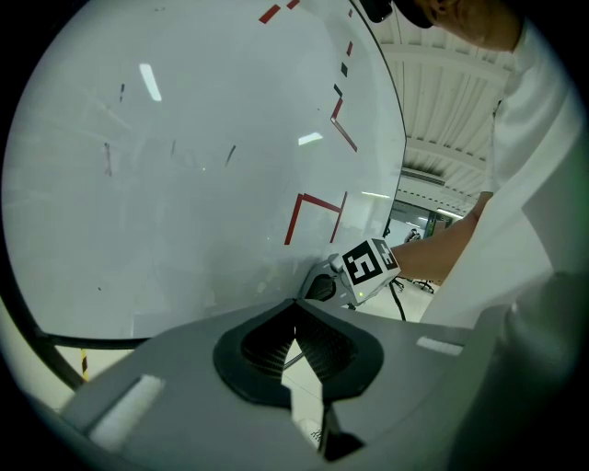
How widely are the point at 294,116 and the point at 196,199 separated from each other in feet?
0.509

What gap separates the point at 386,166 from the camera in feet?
1.516

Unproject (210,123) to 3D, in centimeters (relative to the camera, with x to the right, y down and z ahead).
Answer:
(-7.7, -10.0, 9.4)

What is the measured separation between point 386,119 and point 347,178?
370 millimetres

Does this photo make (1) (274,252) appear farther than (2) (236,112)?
Yes

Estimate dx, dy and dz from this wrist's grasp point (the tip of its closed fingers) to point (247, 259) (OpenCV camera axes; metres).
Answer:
(-0.070, -0.020, 0.063)

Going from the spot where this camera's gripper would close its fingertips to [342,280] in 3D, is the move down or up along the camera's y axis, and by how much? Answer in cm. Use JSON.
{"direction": "down", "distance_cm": 2.7}

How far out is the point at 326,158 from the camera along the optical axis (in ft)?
0.705

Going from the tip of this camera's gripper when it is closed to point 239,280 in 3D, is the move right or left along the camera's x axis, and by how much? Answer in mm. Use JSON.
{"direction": "left", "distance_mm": 82}

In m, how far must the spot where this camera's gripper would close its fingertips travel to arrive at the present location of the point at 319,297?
0.175

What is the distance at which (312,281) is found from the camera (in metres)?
0.280

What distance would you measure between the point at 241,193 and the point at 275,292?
0.577 feet

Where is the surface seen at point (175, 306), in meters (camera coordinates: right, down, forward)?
(-0.136, 0.083, 0.118)

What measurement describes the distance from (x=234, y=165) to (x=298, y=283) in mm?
243

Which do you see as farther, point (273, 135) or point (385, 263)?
point (385, 263)

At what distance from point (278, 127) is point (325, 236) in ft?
0.716

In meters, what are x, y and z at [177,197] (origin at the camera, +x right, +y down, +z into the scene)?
(-0.103, -0.032, 0.098)

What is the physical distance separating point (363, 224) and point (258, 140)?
0.428 meters

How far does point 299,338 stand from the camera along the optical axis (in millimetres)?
95

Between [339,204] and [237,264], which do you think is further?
[339,204]

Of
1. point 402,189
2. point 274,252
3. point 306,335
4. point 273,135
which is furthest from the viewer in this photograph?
point 402,189

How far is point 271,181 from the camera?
161 millimetres

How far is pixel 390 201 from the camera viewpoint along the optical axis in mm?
682

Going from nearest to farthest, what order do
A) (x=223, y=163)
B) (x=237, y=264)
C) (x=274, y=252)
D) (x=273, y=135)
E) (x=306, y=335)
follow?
(x=306, y=335) < (x=223, y=163) < (x=273, y=135) < (x=237, y=264) < (x=274, y=252)

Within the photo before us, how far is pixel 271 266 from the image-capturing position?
0.682ft

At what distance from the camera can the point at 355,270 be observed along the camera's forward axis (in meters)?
0.196

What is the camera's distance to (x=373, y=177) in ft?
1.275
